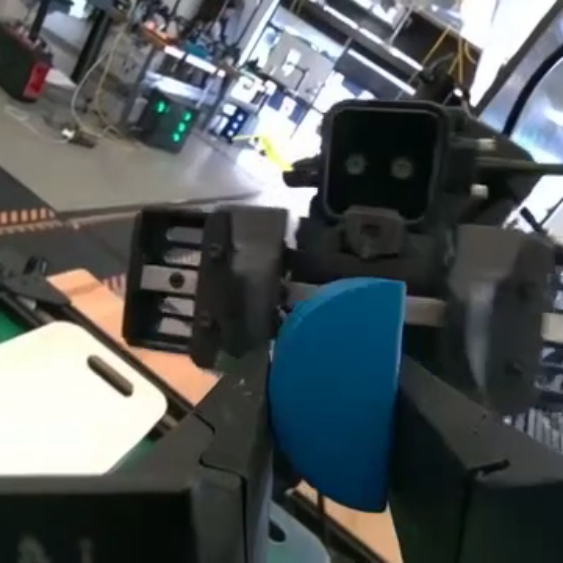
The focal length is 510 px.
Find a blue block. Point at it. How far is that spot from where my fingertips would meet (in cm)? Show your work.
Where the fingertips would meet: pixel (318, 375), depth ≈ 11.0 cm
Blue block: pixel (335, 366), depth ≈ 8.7 cm
Ahead = object depth - fingertip depth = 8.7 - 11.0 = -2.3 cm
Right of the fingertips ≈ 0.1 cm
Down from the fingertips ≈ -0.5 cm
Straight-line distance = √(ahead² + right² + down²) = √((-2.3)² + 0.1² + (-0.5)²) = 2.4 cm
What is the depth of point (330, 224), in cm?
20.8
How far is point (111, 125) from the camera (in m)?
4.090
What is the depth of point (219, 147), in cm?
508.7
